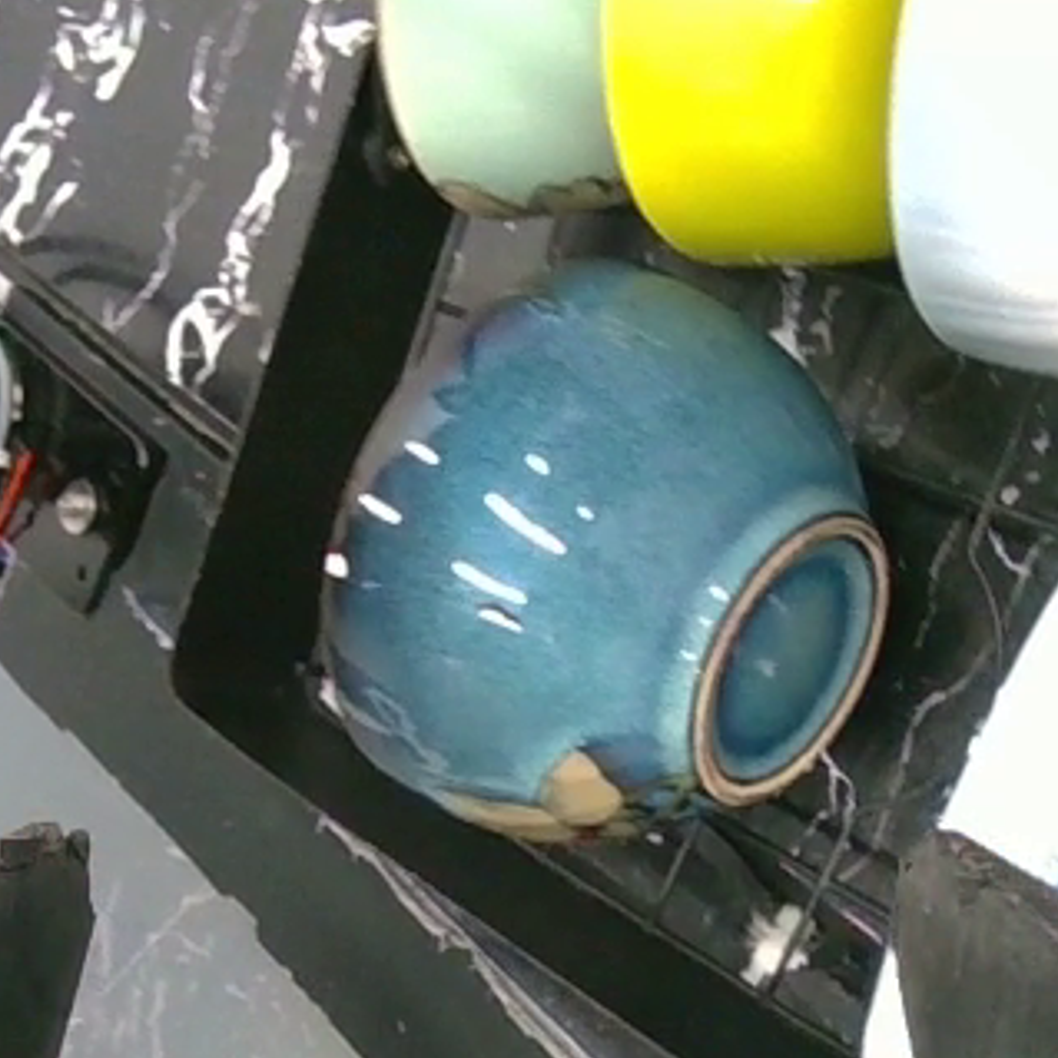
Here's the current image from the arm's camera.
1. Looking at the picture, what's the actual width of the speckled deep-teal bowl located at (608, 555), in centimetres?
11.1cm
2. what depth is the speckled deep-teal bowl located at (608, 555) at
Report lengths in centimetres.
25.0cm
